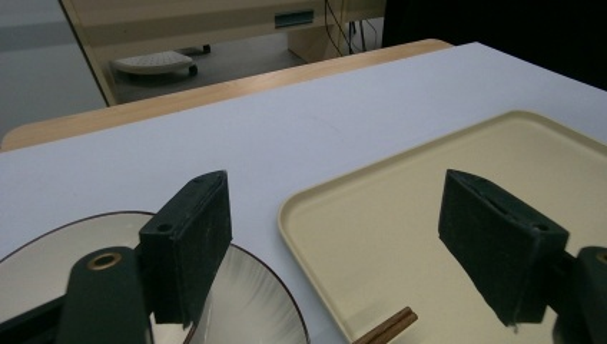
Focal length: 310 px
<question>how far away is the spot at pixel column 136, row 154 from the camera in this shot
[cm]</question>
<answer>About 33.6 centimetres.</answer>
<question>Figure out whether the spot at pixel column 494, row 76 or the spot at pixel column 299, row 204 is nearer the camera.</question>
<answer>The spot at pixel column 299, row 204 is the nearer one.</answer>
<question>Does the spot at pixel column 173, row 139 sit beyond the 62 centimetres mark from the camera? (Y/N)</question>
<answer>N</answer>
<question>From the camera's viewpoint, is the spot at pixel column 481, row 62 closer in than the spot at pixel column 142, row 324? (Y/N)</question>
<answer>N</answer>
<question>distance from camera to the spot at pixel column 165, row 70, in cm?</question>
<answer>Roughly 163.4 centimetres.</answer>
